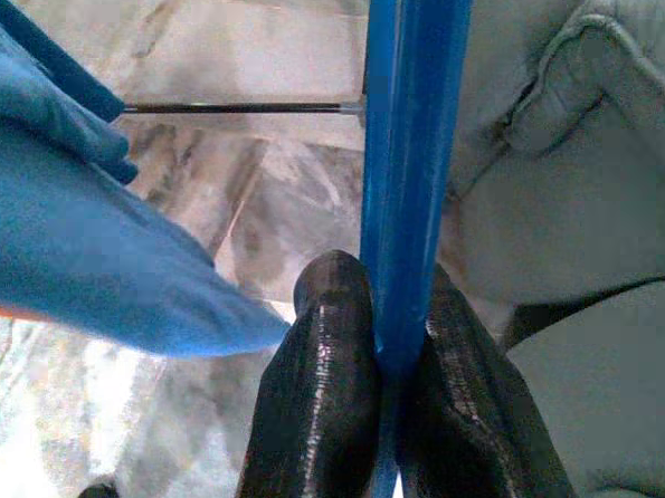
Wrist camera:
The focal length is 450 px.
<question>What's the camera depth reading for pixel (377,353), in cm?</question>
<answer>6.6 centimeters</answer>
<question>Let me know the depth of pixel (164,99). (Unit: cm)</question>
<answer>86.3 centimeters</answer>
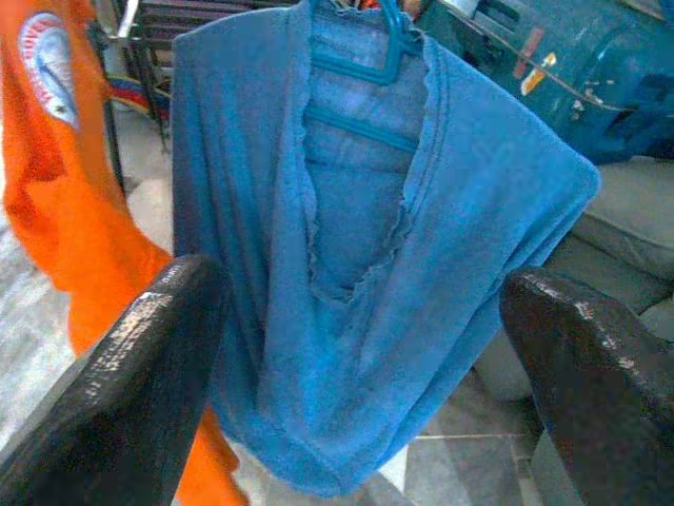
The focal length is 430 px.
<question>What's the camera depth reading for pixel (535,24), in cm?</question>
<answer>65.9 centimeters</answer>
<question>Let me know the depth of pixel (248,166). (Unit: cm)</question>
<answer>38.0 centimeters</answer>
